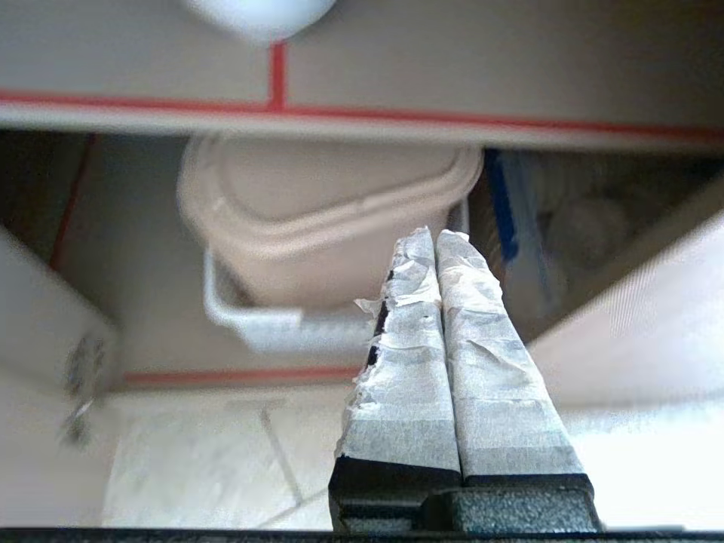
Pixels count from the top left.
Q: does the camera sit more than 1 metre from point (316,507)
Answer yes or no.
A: No.
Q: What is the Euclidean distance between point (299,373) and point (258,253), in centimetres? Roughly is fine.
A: 29 centimetres.
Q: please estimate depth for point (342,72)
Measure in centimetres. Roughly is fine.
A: 31 centimetres.
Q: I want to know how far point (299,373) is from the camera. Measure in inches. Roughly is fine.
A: 25 inches.
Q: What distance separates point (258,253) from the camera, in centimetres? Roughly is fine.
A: 38 centimetres.
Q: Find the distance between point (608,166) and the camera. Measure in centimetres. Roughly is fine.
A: 59 centimetres.
